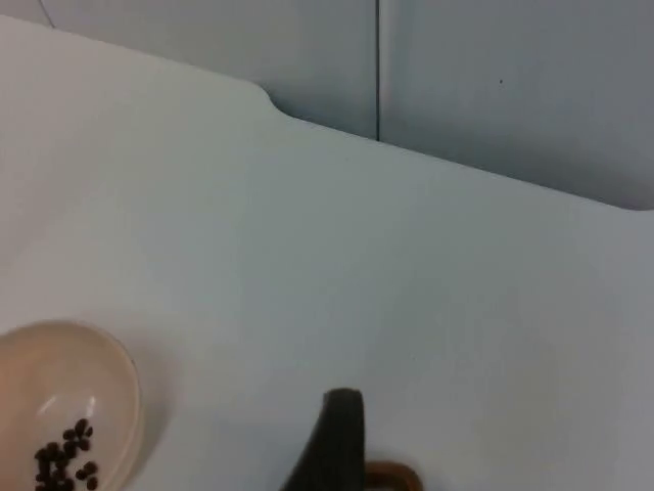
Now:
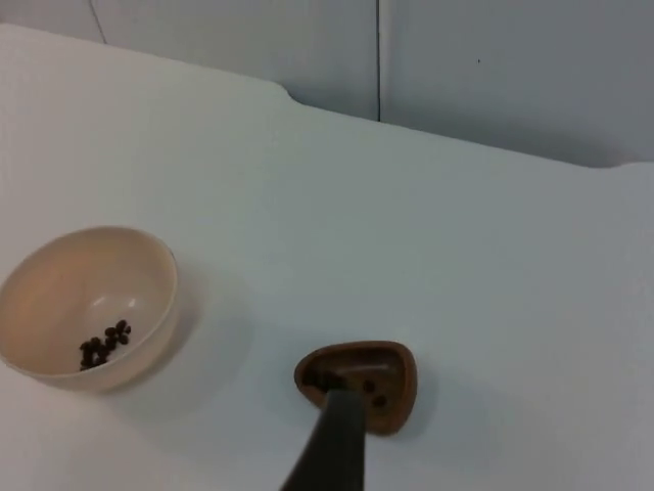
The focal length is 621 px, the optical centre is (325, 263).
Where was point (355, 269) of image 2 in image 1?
[351, 348]
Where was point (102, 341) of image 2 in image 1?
[60, 446]
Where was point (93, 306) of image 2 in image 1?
[47, 401]
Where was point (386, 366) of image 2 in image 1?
[390, 489]
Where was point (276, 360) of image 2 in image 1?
[261, 475]
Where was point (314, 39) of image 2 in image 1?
[298, 41]
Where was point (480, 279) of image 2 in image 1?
[498, 364]
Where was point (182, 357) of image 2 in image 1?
[152, 470]
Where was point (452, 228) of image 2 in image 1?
[464, 291]
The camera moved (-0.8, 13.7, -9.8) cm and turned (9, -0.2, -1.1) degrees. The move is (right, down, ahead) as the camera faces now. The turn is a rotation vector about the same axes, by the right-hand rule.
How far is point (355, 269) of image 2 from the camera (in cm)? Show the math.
In image 1: (351, 348)
Lens distortion: small
With the camera's turn undone = (351, 348) rotated by (-9, 0.2, 1.1) degrees = (351, 451)
Disparity in y = 451 - 269 = 182 px
Pixels from centre = 451 - 263 = 188 px
Depth = (focal length * move down - pixels from centre * move ahead) / disparity = (621 * 13.7 - 188 * (-9.8)) / 182 = (8507.7 - (-1842.4)) / 182 = 10350.1 / 182 = 56.9 cm
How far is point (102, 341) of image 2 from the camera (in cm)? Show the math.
In image 1: (60, 446)
Lens distortion: small
With the camera's turn undone = (60, 446) rotated by (-9, 0.2, 1.1) degrees = (42, 552)
Disparity in y = 552 - 341 = 211 px
Pixels from centre = 552 - 263 = 289 px
Depth = (focal length * move down - pixels from centre * move ahead) / disparity = (621 * 13.7 - 289 * (-9.8)) / 211 = (8507.7 - (-2832.2)) / 211 = 11339.9 / 211 = 53.7 cm
